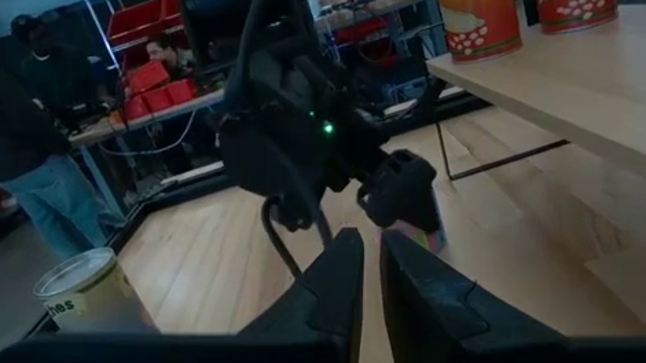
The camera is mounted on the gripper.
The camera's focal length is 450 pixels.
Query: Say the depth of the point at <180, 63>. Give it in inches. Digits only.
Result: 113.0
Query: Say the depth of the point at <533, 219>. Give it in inches. Digits only.
Result: 16.6
Query: Say the depth of the point at <338, 107>. Give it in inches. Digits only.
Result: 13.3
Query: Say the depth of the point at <83, 261>. Give it in inches. Digits only.
Result: 16.0
Query: Say the depth of the point at <70, 197>. Give it in inches. Digits only.
Result: 85.7
